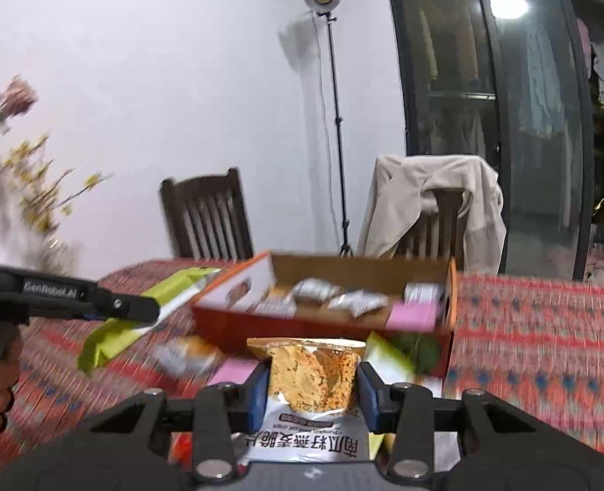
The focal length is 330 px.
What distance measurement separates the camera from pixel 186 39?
1032mm

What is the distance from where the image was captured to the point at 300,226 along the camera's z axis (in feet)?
6.41

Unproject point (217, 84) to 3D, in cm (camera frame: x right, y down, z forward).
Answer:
(-34.1, -66.5, 122.5)

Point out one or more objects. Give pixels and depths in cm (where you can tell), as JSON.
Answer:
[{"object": "orange-and-white snack packet", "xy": [309, 372], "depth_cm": 12.3}, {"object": "green packet", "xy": [134, 327]}]

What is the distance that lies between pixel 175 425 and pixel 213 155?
1257 mm

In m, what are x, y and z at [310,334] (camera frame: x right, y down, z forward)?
(0.009, 0.094, 0.349)

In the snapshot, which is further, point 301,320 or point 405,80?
point 405,80

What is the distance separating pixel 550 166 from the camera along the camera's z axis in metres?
1.85

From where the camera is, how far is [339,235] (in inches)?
80.61

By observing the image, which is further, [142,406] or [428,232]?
[428,232]

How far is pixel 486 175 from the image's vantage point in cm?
108.2

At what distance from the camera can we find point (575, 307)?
0.41m

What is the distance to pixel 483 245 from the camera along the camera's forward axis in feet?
3.69

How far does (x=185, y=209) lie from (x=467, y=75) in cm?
183.0

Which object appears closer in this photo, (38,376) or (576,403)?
(576,403)

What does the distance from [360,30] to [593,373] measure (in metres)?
2.03

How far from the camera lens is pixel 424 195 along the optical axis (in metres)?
1.22

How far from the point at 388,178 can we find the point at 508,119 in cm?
109.4
